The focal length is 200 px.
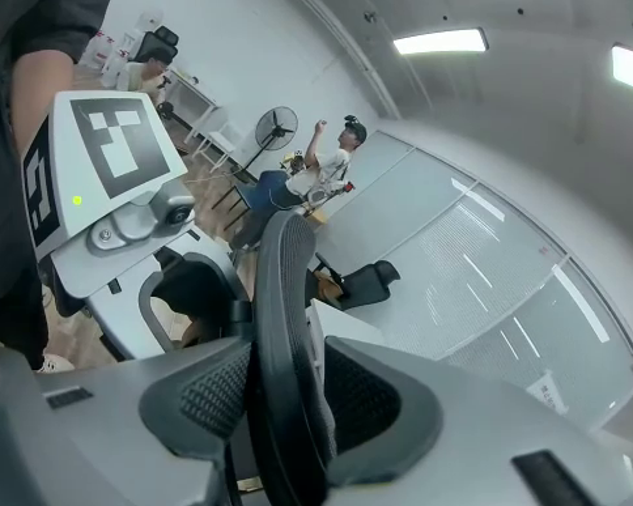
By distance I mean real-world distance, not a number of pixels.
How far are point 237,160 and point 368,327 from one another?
10.207 feet

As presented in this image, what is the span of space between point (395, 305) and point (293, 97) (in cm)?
314.2

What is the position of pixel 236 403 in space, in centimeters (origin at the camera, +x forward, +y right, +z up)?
(7.3, -3.4, -6.8)

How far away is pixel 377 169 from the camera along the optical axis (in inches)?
102.40

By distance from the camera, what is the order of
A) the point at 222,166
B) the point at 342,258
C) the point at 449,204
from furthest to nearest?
the point at 222,166 → the point at 342,258 → the point at 449,204

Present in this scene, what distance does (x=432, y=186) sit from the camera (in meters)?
1.945

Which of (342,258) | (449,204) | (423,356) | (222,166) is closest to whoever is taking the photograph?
(423,356)

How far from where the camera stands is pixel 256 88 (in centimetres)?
232.4

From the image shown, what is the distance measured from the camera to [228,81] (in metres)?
2.139

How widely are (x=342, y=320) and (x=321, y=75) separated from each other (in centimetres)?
336.8

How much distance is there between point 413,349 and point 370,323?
450mm

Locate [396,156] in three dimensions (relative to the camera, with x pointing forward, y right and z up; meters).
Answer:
(2.456, 1.109, 1.294)

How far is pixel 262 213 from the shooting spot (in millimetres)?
1729

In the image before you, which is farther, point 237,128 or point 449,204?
point 237,128

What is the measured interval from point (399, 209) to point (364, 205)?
489mm

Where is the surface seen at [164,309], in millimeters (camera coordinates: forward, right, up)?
(968, -905, -349)

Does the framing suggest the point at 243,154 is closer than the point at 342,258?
No

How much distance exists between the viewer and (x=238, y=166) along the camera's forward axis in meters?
3.000

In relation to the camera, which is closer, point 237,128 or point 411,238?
point 411,238

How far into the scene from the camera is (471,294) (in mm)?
1343

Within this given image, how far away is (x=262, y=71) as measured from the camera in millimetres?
2189

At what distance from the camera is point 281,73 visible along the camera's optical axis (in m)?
2.285

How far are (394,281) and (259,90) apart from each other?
314.1cm
